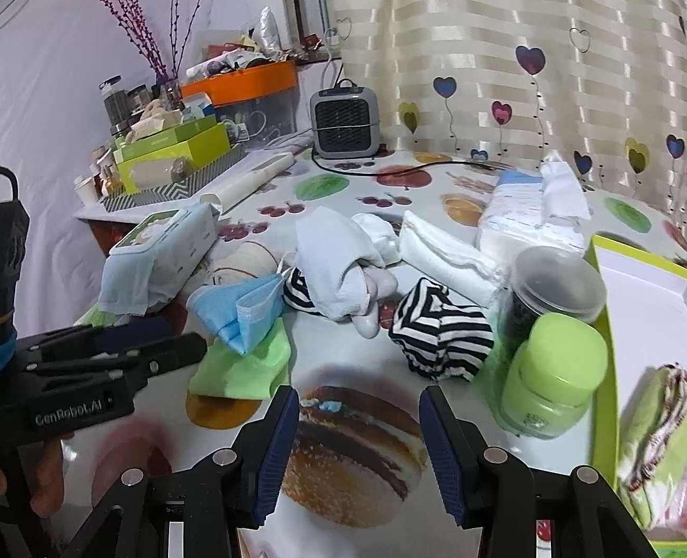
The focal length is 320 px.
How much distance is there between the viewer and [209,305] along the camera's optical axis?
0.20 m

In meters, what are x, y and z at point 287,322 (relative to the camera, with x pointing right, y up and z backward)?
(-0.045, -0.035, -0.257)

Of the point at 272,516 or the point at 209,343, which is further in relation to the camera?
the point at 209,343

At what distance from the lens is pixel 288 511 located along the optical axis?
14.2 centimetres

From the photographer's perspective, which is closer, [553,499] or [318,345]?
[553,499]

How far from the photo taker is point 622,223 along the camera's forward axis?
32.5cm

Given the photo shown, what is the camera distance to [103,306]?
271mm

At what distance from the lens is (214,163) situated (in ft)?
2.04

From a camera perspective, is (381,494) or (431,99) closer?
(381,494)

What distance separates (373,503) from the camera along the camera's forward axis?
14.1 centimetres

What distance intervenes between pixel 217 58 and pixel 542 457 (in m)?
0.92

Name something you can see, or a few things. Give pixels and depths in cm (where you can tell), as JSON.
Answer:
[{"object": "white tray", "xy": [646, 303]}, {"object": "crumpled blue face mask", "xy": [243, 308], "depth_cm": 19.3}]

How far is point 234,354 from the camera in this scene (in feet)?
0.73

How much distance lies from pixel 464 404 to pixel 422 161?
1.471ft

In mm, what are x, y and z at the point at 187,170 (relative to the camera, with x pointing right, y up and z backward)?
(-305, 219, -558)

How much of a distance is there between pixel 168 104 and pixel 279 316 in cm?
91.8

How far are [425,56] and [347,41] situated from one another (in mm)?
156

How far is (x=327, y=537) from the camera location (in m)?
0.13
